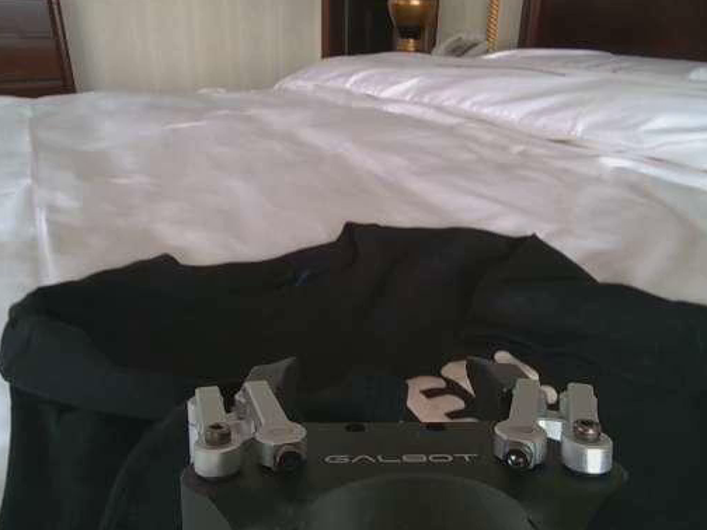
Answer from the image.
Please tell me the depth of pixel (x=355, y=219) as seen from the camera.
559 millimeters or so.
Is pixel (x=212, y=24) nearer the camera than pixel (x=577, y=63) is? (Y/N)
N
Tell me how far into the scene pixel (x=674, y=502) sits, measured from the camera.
The camera is 253 millimeters from pixel (x=674, y=502).
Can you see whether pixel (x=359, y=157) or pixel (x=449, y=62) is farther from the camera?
Pixel (x=449, y=62) is the more distant one.
